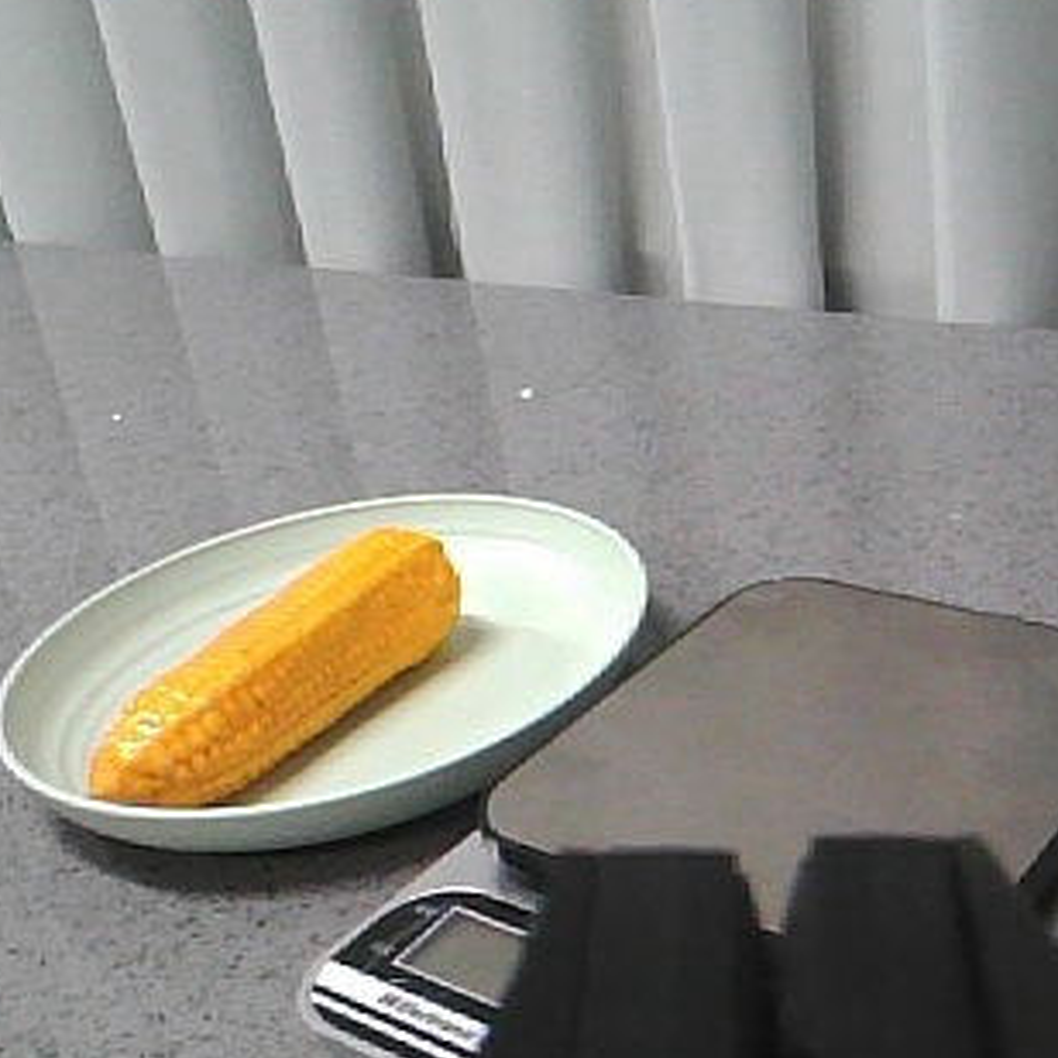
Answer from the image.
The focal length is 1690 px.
Query: Someone wants to drag the plate at x=554, y=589 to the corn. Do they drag it right or left in the picture?
Result: left
Query: As the image shows it, is the scale at x=822, y=709 left or right of the corn?
Result: right
Query: With the gripper camera view in mind, would the corn be wider than 7 cm? (Y/N)
Result: N
